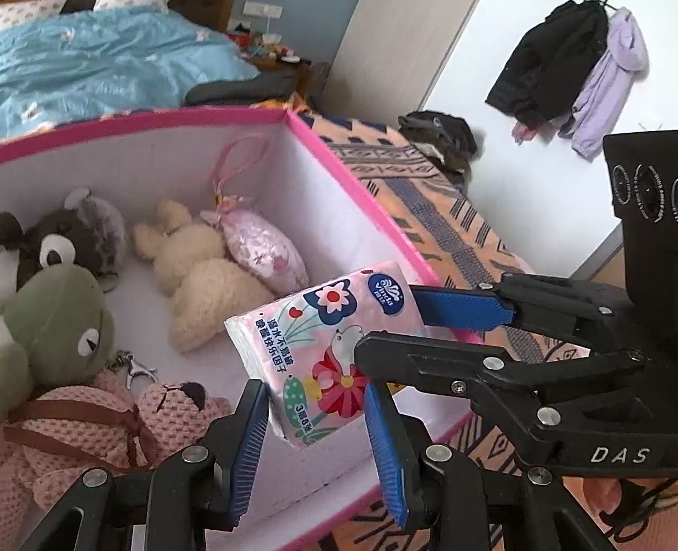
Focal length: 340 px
How far does the pink-edged box at column 347, row 180 lie from the point of view of this shot, in inches? Leave out the unit.

8.2

Quick one: depth of the cream bunny, in inches? Leave out the unit.

7.7

i need the depth for pixel column 56, row 359
Report lengths in inches. Leave out the unit.

4.8

Do you have the pink knitted bear in sight? Answer yes or no.

yes

Where in the image can you see a shiny pink pouch?

column 261, row 249

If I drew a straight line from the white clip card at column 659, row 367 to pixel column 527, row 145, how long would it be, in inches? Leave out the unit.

can't see any white clip card

